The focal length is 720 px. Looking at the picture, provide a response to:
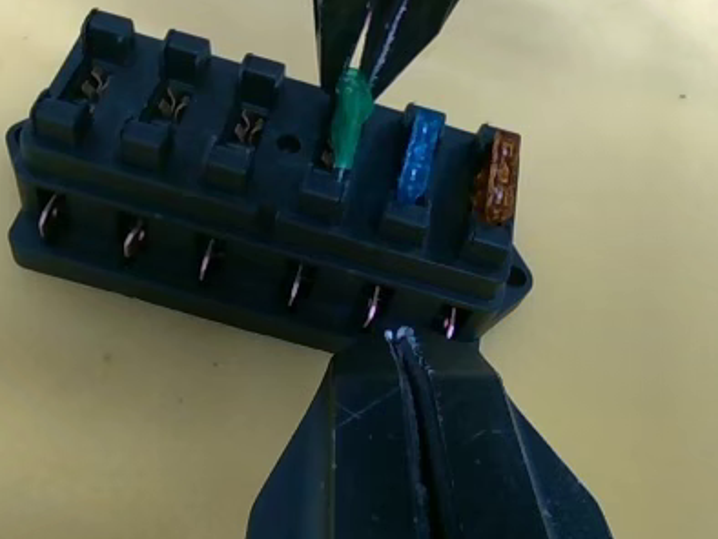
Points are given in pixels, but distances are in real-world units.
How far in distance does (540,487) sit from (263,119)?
95 mm

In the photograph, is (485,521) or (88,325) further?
(88,325)

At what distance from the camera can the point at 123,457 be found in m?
0.123

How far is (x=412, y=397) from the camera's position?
7.4 centimetres

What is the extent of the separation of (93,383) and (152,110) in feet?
0.171

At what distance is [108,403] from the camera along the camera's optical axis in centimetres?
12.8

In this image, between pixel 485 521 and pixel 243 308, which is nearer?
pixel 485 521

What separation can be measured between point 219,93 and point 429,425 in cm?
9.1

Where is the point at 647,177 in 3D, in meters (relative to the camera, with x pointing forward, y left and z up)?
(0.187, -0.074, 0.024)

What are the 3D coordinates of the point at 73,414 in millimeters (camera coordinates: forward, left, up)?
(125, 51, -26)

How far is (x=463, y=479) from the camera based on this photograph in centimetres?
6.3

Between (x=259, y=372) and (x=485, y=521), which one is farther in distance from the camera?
(x=259, y=372)

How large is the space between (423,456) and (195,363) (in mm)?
79

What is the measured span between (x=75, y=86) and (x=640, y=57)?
6.34 inches

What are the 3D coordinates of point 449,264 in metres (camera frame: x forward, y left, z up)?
(0.129, -0.016, 0.001)

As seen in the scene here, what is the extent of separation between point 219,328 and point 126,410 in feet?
0.080

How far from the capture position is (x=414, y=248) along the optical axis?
0.423 ft

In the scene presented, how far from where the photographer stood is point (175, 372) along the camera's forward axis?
0.135 meters

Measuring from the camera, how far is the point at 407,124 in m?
0.137

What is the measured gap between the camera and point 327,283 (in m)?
0.135

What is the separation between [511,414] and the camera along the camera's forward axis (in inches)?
2.81
